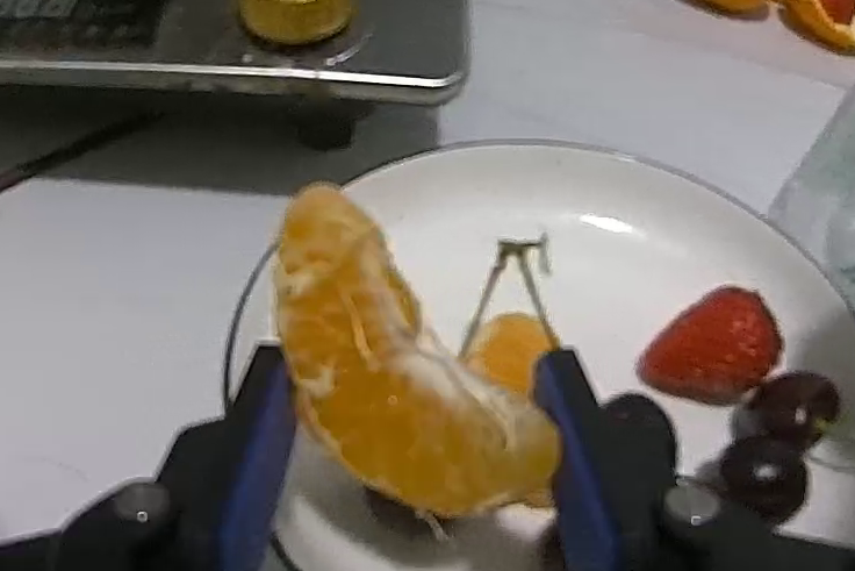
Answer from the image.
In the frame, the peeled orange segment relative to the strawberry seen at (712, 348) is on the left.
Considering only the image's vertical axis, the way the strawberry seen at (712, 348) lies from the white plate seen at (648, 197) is down.
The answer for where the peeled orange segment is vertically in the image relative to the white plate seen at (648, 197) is down.
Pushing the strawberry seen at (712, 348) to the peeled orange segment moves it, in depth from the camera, closer
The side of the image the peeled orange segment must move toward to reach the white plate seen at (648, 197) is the right.
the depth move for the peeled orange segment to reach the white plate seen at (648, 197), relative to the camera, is farther
